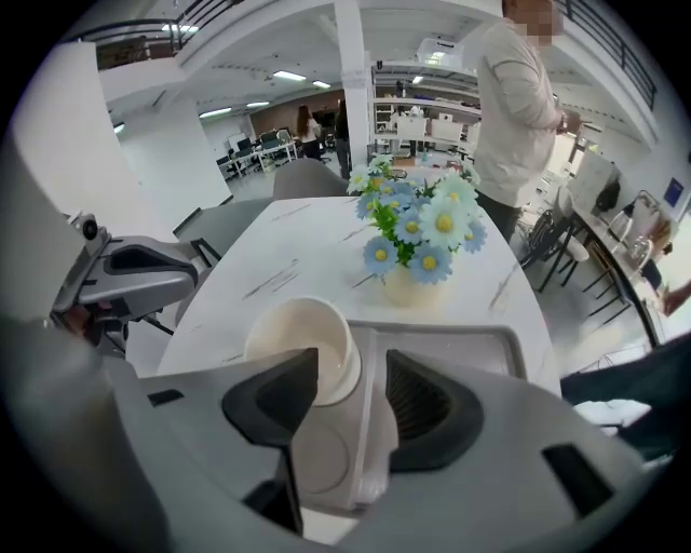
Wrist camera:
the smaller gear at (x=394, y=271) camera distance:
No smaller gear in view.
larger camera distance the point at (x=259, y=226) or the point at (x=484, y=309):
The point at (x=259, y=226).
tray in view:
Yep.
